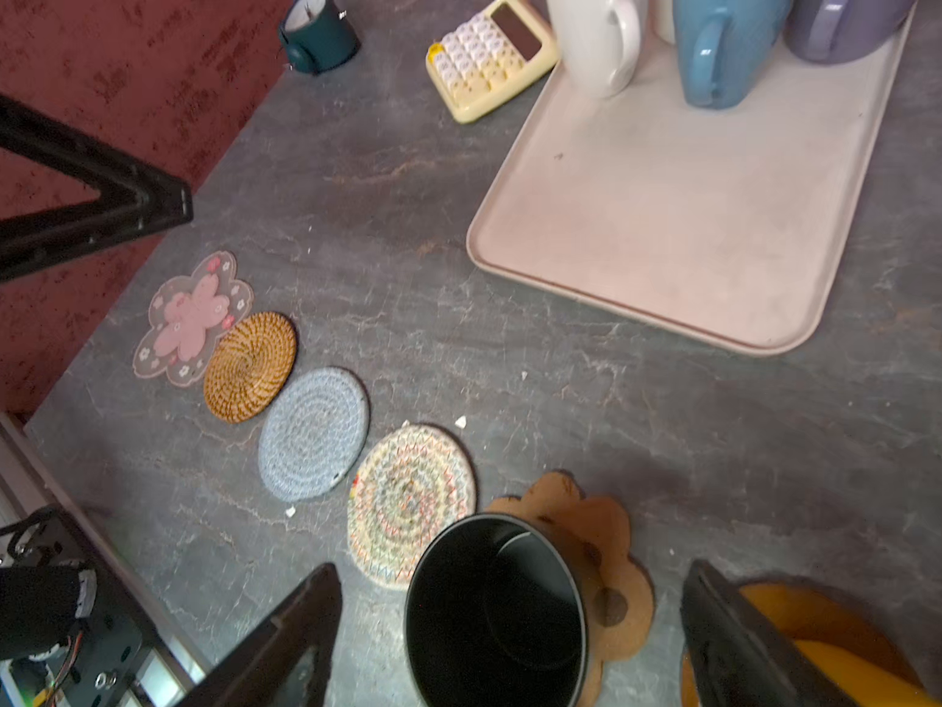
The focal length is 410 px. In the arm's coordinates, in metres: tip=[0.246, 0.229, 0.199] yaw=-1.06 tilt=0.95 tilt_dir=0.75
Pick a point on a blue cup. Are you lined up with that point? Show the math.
Blue cup: at (725, 31)
Going straight down, the gripper lands at: (567, 577)
Offset right in the image: about 0.129 m
Offset up in the image: about 0.310 m
Image right, in the arm's axes = (cos(yaw), sin(yaw)) = (cos(-1.06), sin(-1.06)) = (0.489, -0.872)
Image up, in the arm's axes = (-sin(yaw), cos(yaw)) = (0.872, 0.489)
Move = offset right * image right + offset up * image up = 0.129 * (0.489, -0.872) + 0.310 * (0.872, 0.489) = (0.333, 0.039) m
New position = tip + move = (0.246, 0.229) + (0.333, 0.039) = (0.579, 0.268) m
Length of the move = sqrt(0.333^2 + 0.039^2) = 0.335 m
Lined up (within 0.02 m)? 0.335 >= 0.02, so no
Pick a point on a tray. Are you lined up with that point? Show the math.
Tray: at (668, 211)
Going straight down, the gripper lands at: (567, 577)
Offset right in the image: about 0.082 m
Offset up in the image: about 0.241 m
Image right, in the arm's axes = (cos(yaw), sin(yaw)) = (cos(-1.06), sin(-1.06)) = (0.489, -0.872)
Image up, in the arm's axes = (-sin(yaw), cos(yaw)) = (0.872, 0.489)
Move = offset right * image right + offset up * image up = 0.082 * (0.489, -0.872) + 0.241 * (0.872, 0.489) = (0.250, 0.046) m
New position = tip + move = (0.246, 0.229) + (0.250, 0.046) = (0.496, 0.275) m
Length of the move = sqrt(0.250^2 + 0.046^2) = 0.254 m
Lined up (within 0.02 m)? 0.254 >= 0.02, so no
